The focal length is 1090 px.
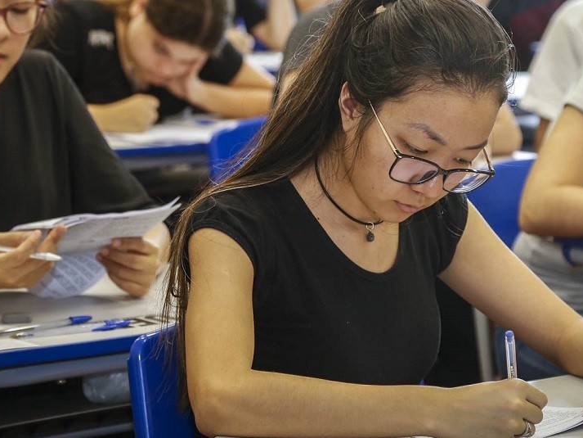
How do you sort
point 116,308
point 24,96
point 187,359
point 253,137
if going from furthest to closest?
point 24,96 > point 116,308 > point 253,137 > point 187,359

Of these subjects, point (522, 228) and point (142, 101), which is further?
point (142, 101)

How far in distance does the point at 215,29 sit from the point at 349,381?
6.92ft

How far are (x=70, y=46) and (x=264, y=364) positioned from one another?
2306 mm

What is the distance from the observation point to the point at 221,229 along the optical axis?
129 cm

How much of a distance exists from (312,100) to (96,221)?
1.69 feet

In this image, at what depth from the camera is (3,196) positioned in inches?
82.6

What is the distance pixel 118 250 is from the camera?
1885mm

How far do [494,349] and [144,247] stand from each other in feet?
2.58

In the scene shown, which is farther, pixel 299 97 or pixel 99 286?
pixel 99 286

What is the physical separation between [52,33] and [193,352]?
205 centimetres

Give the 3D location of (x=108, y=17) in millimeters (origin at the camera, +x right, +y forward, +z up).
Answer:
(-589, 3516, 647)

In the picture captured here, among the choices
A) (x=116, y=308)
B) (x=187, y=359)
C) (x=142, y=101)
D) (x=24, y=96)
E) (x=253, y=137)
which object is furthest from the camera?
(x=142, y=101)

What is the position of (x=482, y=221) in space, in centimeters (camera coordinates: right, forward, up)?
(27, 156, 0)

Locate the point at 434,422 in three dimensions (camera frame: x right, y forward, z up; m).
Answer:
(0.15, 1.15, -0.21)

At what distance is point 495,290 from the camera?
153cm

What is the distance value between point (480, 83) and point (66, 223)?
0.72 m

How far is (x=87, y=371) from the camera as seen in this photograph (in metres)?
1.58

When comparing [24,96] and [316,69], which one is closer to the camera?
[316,69]

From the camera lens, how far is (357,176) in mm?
1326

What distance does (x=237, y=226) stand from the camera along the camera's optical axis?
1.30 m

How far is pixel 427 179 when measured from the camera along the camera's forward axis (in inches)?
49.8

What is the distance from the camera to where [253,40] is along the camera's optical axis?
6548mm
